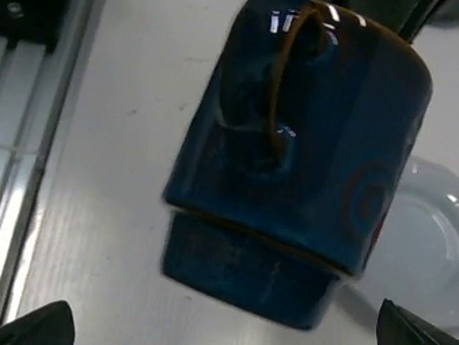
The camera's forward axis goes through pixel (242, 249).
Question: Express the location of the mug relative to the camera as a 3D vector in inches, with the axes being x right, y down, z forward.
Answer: 0.6, -1.1, 5.1

